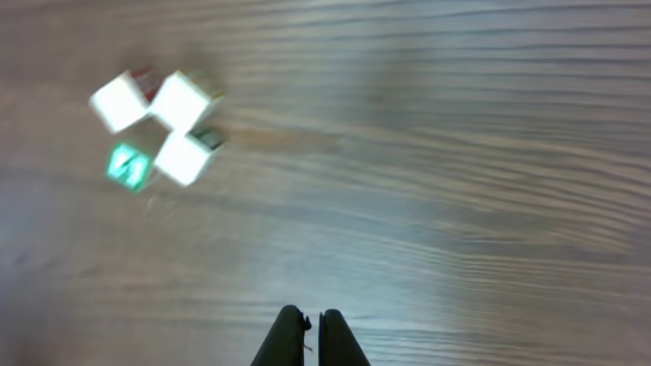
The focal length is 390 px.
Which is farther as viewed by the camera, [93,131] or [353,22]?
[93,131]

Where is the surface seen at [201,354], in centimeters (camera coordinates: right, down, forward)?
(-12.2, 16.8, 37.7)

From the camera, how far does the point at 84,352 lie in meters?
0.40

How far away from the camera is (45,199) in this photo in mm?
341

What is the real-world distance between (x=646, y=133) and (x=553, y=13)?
0.10 meters

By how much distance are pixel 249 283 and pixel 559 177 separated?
25.2cm

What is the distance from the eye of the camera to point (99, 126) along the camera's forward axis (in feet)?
1.00

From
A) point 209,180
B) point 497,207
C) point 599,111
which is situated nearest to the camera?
point 599,111

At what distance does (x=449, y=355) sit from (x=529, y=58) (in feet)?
0.79

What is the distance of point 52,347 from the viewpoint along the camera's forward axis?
0.41m

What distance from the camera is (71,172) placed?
0.33 metres

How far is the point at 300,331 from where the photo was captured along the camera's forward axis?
8.0 centimetres

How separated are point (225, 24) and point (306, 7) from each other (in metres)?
0.06

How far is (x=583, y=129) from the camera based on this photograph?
9.82 inches

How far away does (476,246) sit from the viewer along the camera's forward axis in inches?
11.41

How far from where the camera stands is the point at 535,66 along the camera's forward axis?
0.790ft

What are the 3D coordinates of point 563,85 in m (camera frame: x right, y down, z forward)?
(0.148, -0.060, 0.242)

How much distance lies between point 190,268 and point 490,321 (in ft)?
0.84

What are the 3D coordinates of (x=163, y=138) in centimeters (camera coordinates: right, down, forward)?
(-12.5, -3.4, 30.0)

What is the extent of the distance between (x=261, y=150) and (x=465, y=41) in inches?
6.16

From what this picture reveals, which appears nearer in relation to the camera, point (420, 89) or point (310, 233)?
point (420, 89)

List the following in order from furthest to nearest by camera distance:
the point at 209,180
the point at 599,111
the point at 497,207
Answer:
the point at 209,180, the point at 497,207, the point at 599,111
